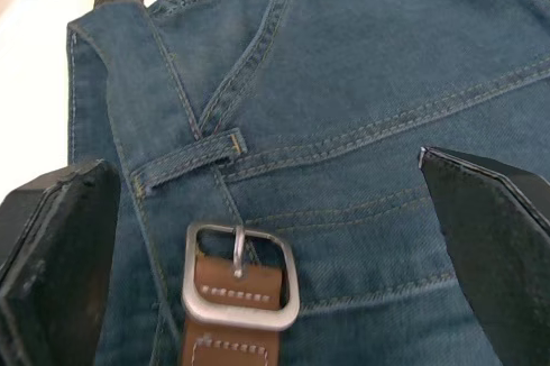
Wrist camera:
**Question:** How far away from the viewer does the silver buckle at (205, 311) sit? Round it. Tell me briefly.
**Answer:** Along the camera's viewing axis, the silver buckle at (205, 311) is 14 centimeters out.

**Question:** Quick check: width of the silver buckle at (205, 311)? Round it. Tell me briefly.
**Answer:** The real-world width of the silver buckle at (205, 311) is close to 4 centimeters.

